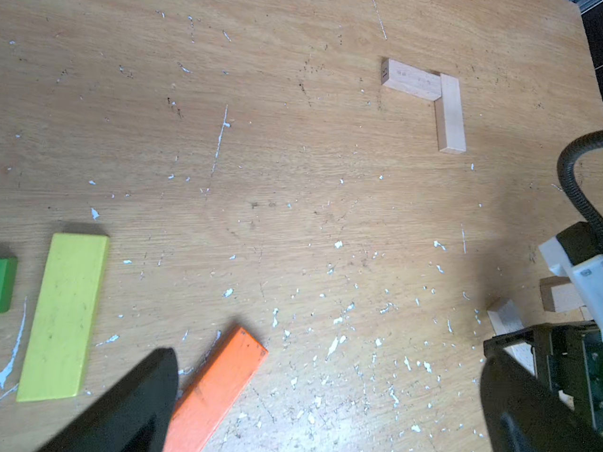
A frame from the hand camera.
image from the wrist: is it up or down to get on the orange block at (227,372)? down
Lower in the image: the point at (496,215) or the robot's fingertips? the robot's fingertips
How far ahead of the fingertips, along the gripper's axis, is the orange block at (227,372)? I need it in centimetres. 8.2
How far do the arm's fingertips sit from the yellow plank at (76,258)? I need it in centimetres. 18.9
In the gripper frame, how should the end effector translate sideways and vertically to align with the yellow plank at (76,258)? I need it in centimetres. left by 15.6, down by 4.3
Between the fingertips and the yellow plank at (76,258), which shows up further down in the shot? the fingertips
